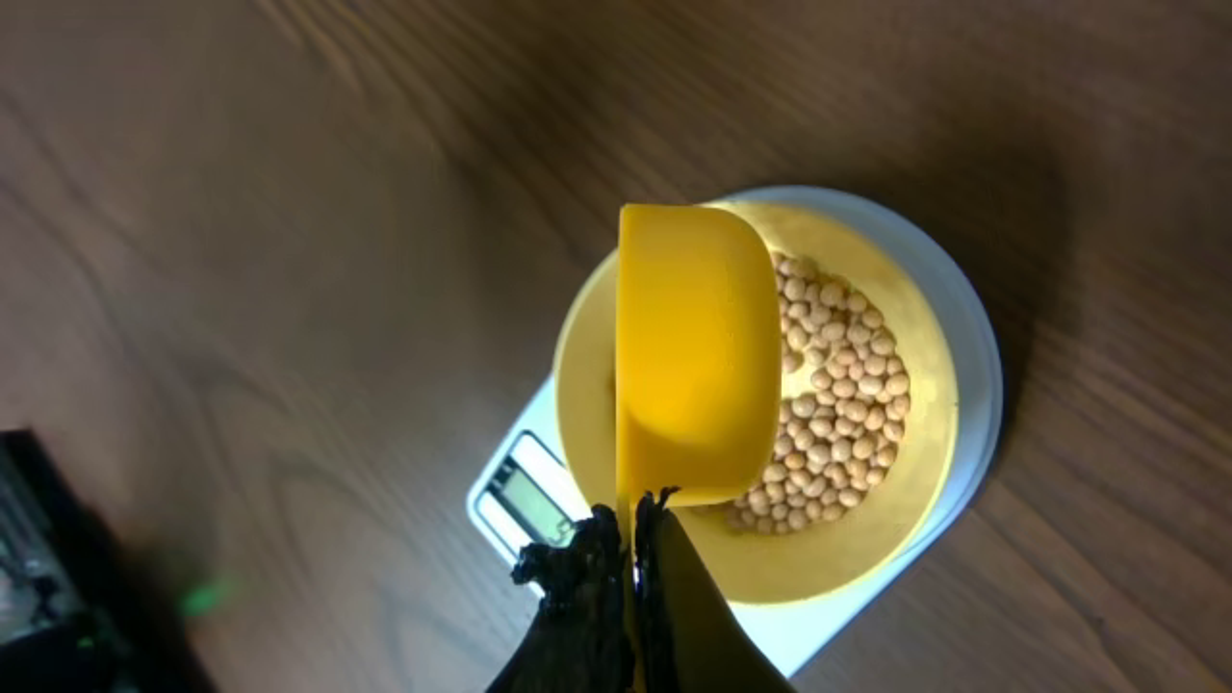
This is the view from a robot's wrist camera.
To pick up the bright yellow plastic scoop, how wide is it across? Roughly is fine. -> about 3 cm
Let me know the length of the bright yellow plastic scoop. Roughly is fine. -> about 6 cm
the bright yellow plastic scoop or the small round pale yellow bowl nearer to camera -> the bright yellow plastic scoop
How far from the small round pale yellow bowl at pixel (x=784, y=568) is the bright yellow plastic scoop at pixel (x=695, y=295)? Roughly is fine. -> about 12 cm
